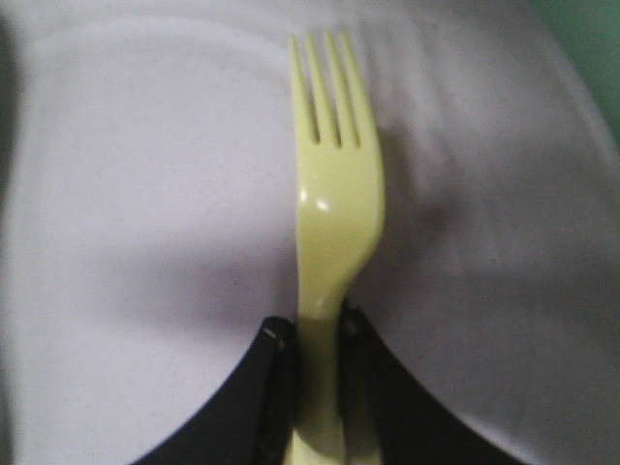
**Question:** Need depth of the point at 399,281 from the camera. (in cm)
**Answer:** I'd estimate 12.2cm.

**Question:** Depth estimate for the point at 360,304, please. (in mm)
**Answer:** Estimated at 124mm.

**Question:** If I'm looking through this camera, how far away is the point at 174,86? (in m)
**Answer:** 0.119m or so.

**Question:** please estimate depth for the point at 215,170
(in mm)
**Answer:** It's about 122mm away.

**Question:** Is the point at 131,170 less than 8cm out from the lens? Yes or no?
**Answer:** no

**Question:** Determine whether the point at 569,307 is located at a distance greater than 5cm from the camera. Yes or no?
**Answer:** yes

